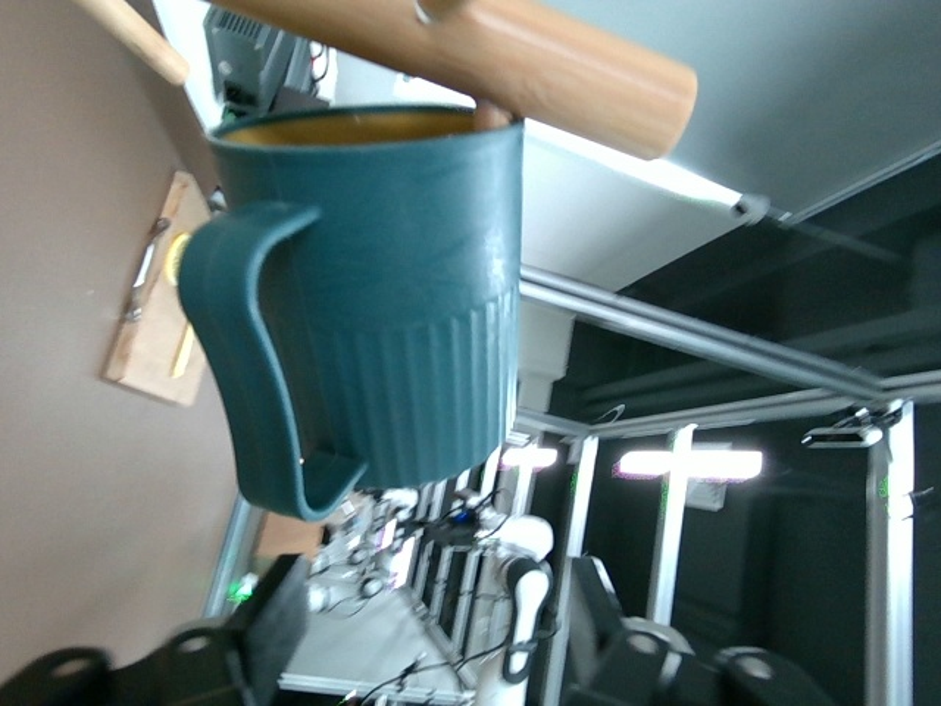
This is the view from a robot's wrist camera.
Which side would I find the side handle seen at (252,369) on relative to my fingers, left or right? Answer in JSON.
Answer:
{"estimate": "left"}
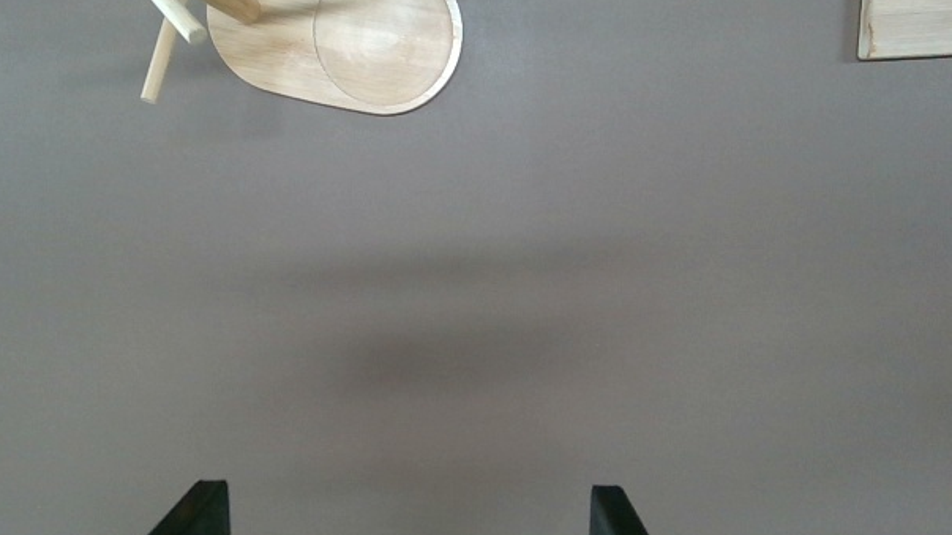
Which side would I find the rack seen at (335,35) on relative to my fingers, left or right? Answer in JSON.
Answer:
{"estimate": "left"}
